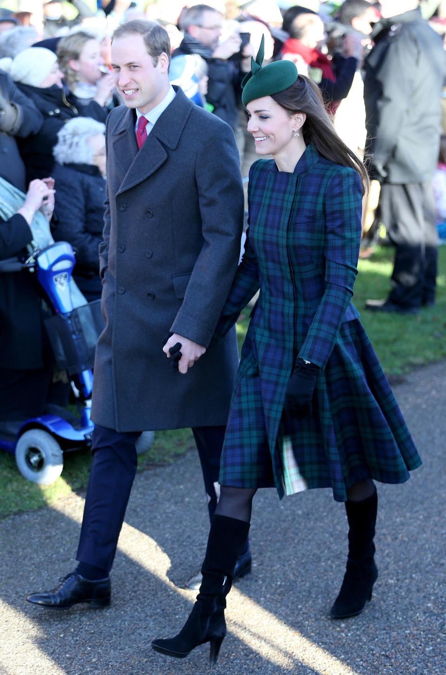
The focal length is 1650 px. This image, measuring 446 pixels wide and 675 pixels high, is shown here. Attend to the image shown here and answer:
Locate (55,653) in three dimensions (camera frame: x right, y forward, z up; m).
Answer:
(-0.55, 5.40, -1.04)

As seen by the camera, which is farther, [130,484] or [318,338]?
[130,484]

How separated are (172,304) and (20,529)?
1736mm

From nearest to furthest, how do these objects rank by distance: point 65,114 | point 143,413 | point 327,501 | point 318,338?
point 318,338 < point 143,413 < point 327,501 < point 65,114

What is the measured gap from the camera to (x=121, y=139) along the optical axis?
19.2 feet

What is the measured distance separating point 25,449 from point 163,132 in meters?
2.77

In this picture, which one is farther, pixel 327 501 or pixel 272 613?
pixel 327 501

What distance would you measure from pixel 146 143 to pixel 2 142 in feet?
8.62

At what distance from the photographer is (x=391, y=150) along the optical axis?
43.8 ft

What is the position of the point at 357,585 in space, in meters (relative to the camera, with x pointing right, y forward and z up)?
(0.48, 5.89, -0.89)

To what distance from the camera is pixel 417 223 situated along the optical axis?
13.7 meters

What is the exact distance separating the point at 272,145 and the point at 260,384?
2.54 feet

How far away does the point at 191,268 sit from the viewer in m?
5.82

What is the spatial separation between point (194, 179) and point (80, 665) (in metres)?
1.68

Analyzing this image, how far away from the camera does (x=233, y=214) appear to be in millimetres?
5652

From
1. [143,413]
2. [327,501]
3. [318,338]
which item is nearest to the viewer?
[318,338]

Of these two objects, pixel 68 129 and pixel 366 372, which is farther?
pixel 68 129

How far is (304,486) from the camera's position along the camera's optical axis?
5.41 metres

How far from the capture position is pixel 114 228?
588 centimetres

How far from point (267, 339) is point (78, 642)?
47.3 inches

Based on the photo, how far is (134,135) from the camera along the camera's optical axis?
19.1 ft

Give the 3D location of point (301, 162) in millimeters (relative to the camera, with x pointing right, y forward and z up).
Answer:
(253, 5328, 565)

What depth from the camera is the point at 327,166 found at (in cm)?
525
